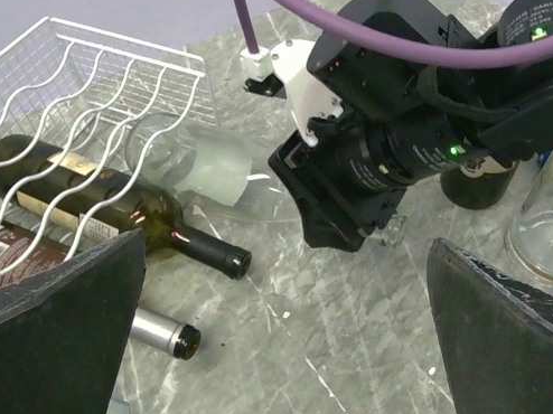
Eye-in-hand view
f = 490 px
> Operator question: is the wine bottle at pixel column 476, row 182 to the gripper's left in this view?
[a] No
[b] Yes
[a] No
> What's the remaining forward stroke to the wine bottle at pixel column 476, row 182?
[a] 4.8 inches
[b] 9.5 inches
[b] 9.5 inches
